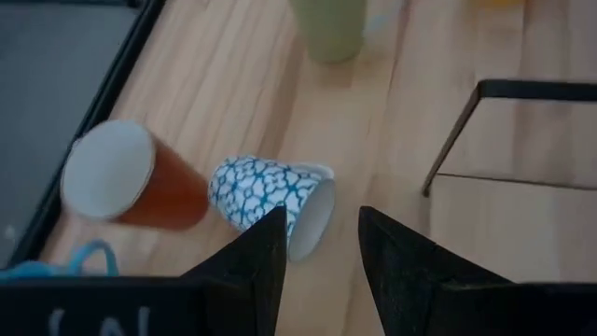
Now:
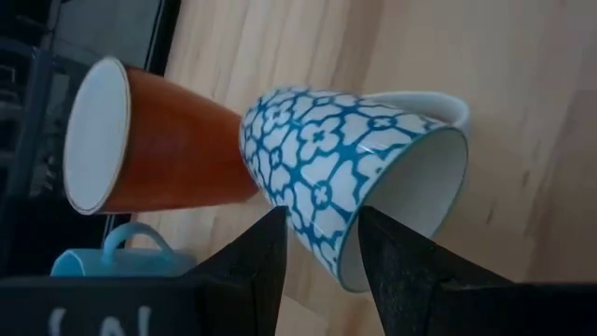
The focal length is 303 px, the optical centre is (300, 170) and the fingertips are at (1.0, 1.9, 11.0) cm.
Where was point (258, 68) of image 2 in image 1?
[201, 142]
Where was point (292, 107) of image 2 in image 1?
[254, 166]
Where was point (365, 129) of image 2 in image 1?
[297, 178]
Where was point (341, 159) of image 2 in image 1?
[289, 191]
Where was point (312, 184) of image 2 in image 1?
[276, 202]
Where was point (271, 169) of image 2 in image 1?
[245, 199]
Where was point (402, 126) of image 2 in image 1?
[312, 177]
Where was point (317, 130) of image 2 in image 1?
[273, 178]
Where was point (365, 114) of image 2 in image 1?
[294, 171]
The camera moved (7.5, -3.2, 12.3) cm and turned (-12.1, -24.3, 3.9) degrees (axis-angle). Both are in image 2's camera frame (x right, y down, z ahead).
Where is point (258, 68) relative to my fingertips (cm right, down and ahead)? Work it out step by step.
Same point in image 1: (201, 142)
Lens distortion: small
Without the rotation = (201, 142) rotated by (12.1, 24.3, -3.9) degrees = (328, 80)
Shift in x = 328 − 258 = 70 px
Pixels from centre = 328 − 300 = 28 px
Depth = (focal length × move right − pixels from centre × move ahead) ÷ shift = (303 × 7.5 − 28 × 12.3) ÷ 70 = (2272.5 − 344.4) ÷ 70 = 1928.1 ÷ 70 = 27.5 cm
Right of the camera = (x − centre x) × depth ÷ focal length = (258 − 300) × 27.5 ÷ 303 = -3.8 cm
Down from the camera = (y − centre y) × depth ÷ focal length = (68 − 170) × 27.5 ÷ 303 = -9.3 cm
From the fingertips = (right, down, depth) − fingertips = (-3.8, -9.3, 27.5) − (1.0, 1.9, 11.0) = (-4.8, -11.2, 16.5) cm
Is that point where the fingertips would close? no
